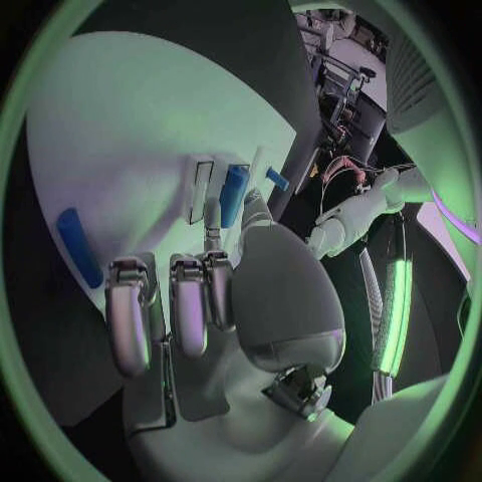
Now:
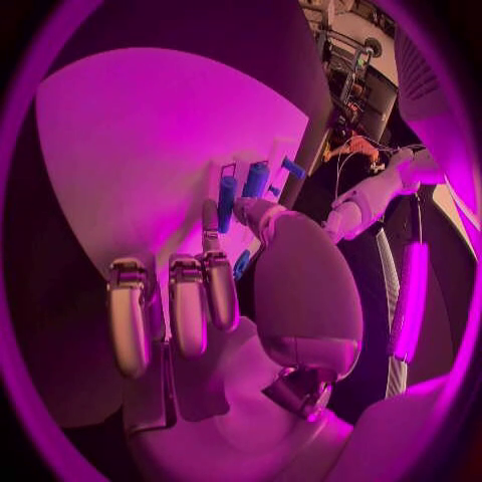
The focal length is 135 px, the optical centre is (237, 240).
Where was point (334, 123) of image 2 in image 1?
[322, 143]
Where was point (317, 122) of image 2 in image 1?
[305, 139]
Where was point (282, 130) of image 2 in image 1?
[268, 139]
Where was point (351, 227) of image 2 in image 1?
[335, 244]
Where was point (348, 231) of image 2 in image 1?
[331, 248]
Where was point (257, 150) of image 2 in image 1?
[240, 154]
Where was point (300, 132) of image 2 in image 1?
[287, 145]
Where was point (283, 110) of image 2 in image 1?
[270, 120]
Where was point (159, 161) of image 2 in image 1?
[134, 148]
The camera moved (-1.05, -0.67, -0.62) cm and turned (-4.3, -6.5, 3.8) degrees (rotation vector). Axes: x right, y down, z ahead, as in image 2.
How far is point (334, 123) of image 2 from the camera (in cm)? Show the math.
Same point in image 1: (322, 143)
Lens distortion: too large to triangulate
Estimated depth ≈ 45.2 cm
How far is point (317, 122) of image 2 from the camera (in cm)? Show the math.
Same point in image 1: (305, 139)
Lens distortion: too large to triangulate
Estimated depth ≈ 30.8 cm
